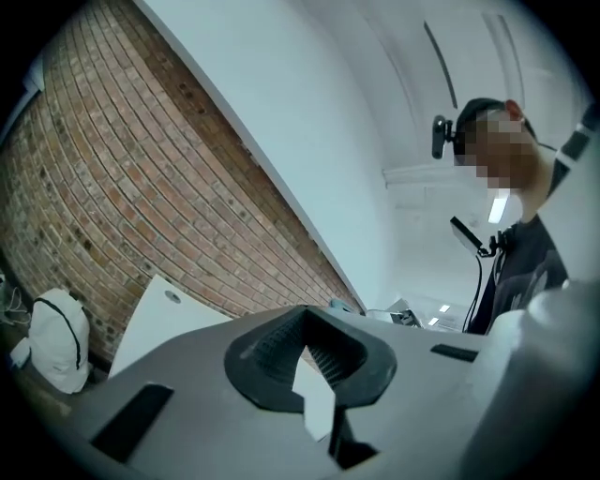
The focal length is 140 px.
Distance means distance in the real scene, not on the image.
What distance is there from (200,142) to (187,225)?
36.8 cm

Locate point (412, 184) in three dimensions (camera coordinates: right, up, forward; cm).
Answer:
(134.4, 67.0, 141.1)

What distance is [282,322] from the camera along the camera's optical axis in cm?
8.3

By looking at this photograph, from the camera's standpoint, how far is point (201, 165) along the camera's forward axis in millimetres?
496

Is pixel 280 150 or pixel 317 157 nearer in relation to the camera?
pixel 280 150

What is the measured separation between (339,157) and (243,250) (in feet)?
2.913

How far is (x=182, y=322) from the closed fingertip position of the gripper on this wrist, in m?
0.443

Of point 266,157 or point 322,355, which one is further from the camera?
point 266,157

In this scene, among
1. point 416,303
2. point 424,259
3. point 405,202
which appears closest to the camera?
point 405,202

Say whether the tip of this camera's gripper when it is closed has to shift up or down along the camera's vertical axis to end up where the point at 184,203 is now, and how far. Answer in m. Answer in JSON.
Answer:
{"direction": "up", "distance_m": 0.199}

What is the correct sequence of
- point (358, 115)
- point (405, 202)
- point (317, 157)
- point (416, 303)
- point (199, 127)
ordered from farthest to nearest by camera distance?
point (416, 303), point (405, 202), point (358, 115), point (317, 157), point (199, 127)

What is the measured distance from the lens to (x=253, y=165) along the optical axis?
0.654 m

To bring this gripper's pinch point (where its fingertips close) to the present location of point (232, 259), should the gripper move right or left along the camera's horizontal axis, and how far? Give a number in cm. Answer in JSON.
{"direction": "left", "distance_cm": 35.2}

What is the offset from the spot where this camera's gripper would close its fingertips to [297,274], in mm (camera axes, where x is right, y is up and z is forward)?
(-41, -186, 838)

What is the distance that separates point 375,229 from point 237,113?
1542 millimetres

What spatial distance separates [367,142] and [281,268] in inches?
57.83

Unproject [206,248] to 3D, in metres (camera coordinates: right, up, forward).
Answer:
(-0.427, -0.044, 0.563)

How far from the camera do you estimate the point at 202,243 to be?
54.7cm

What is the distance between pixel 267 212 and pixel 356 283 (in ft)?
3.534

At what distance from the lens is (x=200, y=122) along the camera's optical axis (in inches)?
17.51

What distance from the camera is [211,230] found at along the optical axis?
0.569 metres

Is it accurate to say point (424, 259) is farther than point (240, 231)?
Yes

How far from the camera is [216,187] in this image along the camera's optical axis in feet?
1.827

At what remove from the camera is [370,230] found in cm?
138.2

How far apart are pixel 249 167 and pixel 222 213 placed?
26.7 cm

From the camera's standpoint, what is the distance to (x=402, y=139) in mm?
1328

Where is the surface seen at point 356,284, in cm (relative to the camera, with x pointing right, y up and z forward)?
(53.0, -44.6, 130.6)
